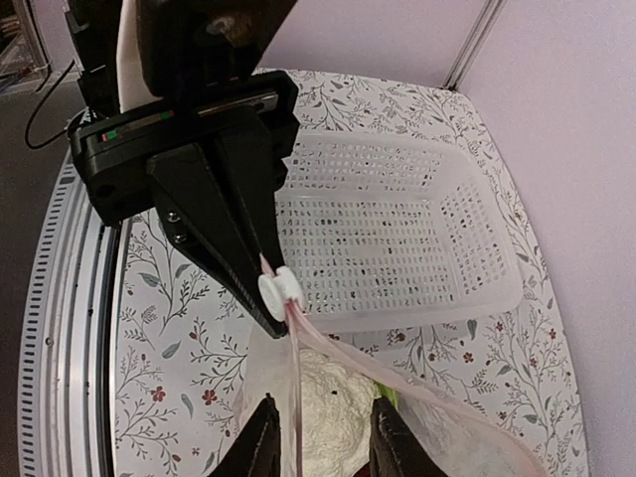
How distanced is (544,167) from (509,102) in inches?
6.88

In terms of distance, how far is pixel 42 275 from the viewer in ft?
1.211

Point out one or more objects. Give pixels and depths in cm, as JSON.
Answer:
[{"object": "zipper", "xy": [287, 287], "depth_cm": 10.5}]

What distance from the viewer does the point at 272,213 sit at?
0.123 meters

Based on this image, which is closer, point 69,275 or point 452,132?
point 69,275

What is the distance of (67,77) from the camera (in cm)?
56.1

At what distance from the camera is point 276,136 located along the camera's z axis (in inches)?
6.30

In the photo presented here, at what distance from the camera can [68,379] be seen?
0.317 meters

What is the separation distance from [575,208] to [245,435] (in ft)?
2.071

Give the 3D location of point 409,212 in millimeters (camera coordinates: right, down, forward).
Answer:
(147, -39, 535)

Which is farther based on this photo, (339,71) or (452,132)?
(339,71)

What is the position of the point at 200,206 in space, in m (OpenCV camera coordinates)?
(-0.041, -0.010, 0.112)

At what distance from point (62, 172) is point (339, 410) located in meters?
0.560

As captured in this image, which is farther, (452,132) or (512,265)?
(452,132)

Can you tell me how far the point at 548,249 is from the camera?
54.6 centimetres

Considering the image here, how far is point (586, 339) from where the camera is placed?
0.442 m

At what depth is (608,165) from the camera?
0.403 metres

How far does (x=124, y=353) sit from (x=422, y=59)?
2.825 feet
